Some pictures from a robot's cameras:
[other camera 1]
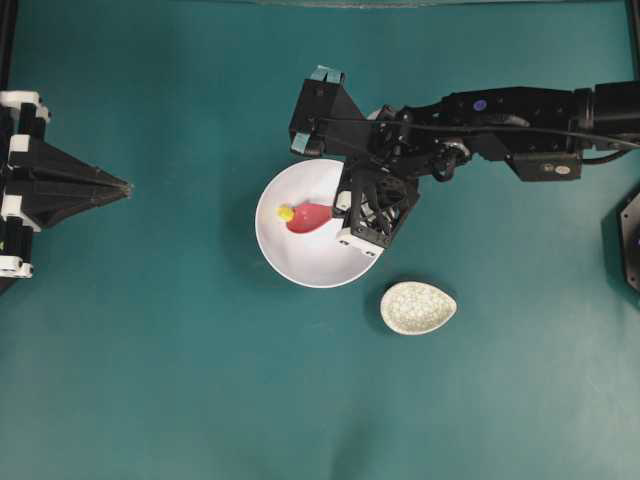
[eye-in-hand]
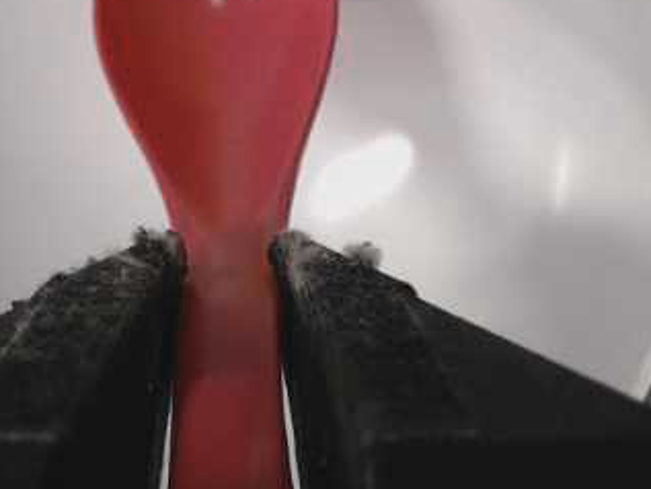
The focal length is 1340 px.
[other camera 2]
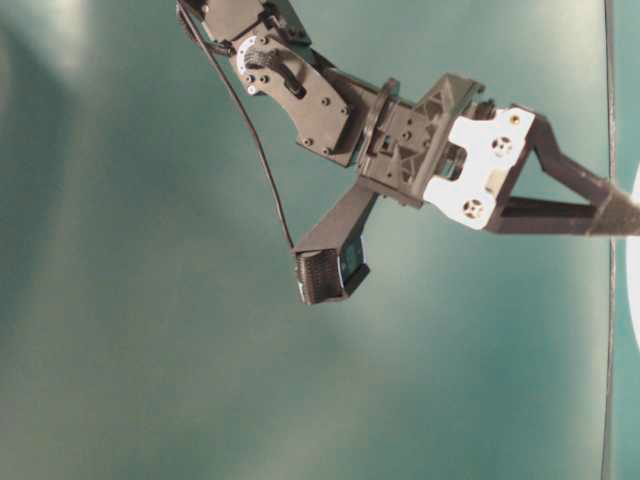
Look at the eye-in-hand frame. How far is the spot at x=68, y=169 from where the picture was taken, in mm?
around 234 mm
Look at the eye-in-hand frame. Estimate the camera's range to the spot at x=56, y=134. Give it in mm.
around 235 mm
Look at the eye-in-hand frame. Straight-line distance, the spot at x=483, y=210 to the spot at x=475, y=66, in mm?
around 22 mm
